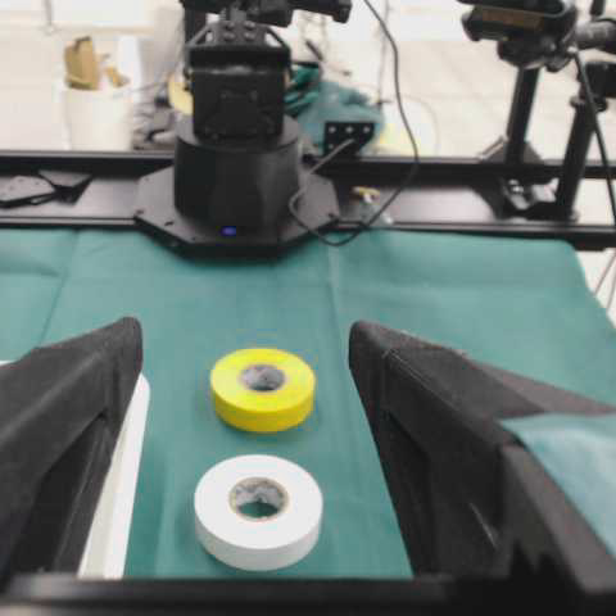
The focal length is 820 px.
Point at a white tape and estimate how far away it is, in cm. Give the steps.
Position in the image: (243, 484)
Edges: (195, 513), (321, 513)
Apparent size = 321 - 195 = 126 px
Actual size: about 7.3 cm
Depth = focal length * actual size / apparent size = 820 * 7.3 / 126 = 47.5 cm
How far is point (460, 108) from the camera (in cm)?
323.9
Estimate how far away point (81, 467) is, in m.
0.14
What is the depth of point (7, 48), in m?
3.98
